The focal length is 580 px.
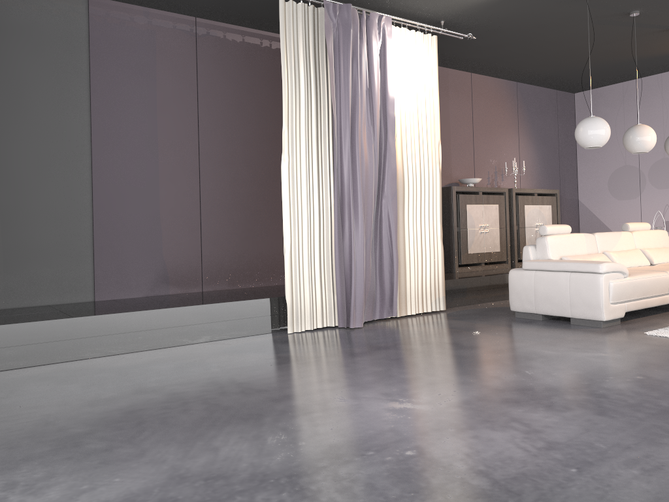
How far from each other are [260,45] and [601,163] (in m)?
5.88

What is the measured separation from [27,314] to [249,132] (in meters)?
2.75

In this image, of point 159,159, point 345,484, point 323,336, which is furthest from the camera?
point 159,159

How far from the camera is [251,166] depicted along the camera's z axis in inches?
236

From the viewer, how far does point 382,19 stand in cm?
535

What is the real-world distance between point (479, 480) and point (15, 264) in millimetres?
4228

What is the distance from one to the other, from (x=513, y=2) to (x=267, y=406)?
455 centimetres

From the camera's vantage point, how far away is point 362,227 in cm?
509

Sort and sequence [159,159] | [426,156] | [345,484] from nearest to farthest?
[345,484] < [159,159] < [426,156]

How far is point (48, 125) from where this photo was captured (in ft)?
16.2

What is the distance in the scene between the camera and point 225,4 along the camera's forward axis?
542cm

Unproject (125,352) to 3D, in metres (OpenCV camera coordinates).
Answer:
(-1.53, 0.95, 4.24)

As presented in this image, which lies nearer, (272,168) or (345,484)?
(345,484)

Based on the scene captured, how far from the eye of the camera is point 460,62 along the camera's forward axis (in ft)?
24.6

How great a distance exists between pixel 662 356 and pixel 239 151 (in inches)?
162

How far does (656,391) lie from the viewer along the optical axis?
9.46 ft

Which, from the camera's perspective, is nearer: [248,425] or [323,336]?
[248,425]

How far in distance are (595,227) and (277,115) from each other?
226 inches

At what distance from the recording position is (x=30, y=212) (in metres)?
4.83

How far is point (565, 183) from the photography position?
923 cm

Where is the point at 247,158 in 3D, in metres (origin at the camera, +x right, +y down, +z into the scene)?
(-0.90, -0.66, 5.98)

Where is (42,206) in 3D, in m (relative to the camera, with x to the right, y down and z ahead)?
(-2.46, -0.13, 4.88)

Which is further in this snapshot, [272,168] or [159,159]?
[272,168]
